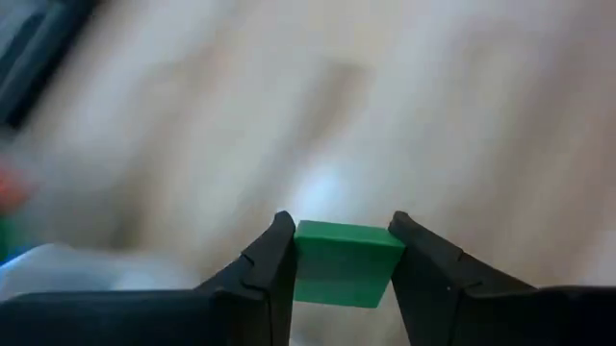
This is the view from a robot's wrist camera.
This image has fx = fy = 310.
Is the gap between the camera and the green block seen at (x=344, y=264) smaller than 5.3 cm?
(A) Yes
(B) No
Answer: (B) No
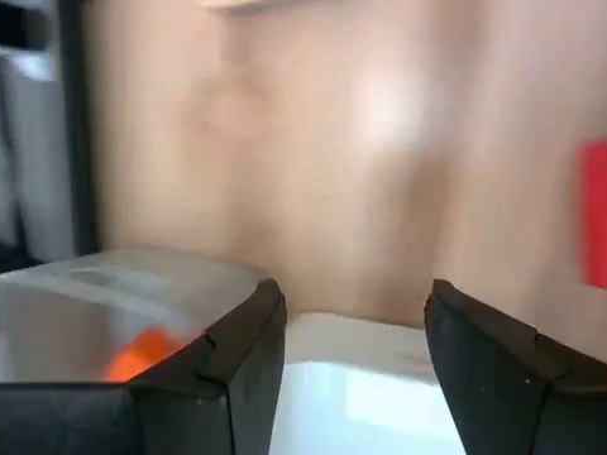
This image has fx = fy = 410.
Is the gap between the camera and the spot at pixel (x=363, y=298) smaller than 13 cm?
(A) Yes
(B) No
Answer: (B) No
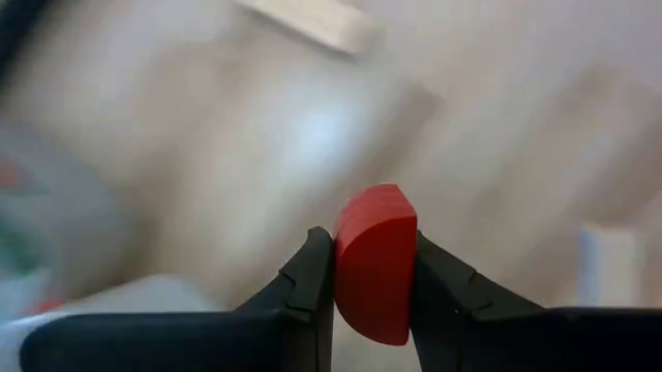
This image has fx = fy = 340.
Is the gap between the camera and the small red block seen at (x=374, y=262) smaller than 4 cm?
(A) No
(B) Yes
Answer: (A) No
